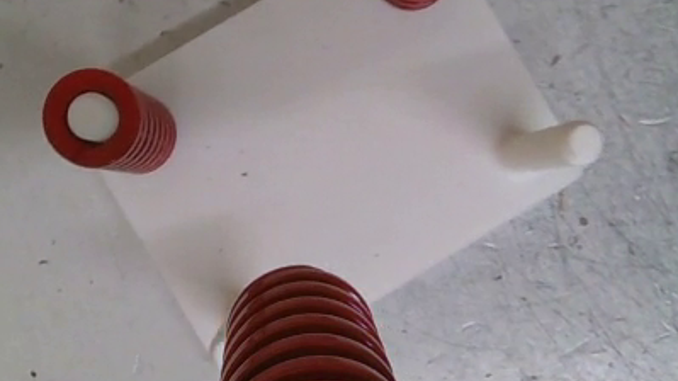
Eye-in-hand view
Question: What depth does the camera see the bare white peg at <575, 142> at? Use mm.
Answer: 191 millimetres.

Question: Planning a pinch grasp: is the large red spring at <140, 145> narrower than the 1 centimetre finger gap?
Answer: No.

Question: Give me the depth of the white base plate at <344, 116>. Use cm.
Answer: 25.0 centimetres.

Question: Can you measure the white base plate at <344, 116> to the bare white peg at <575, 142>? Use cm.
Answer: 8.9 centimetres.

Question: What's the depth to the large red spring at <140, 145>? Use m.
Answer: 0.204 metres.

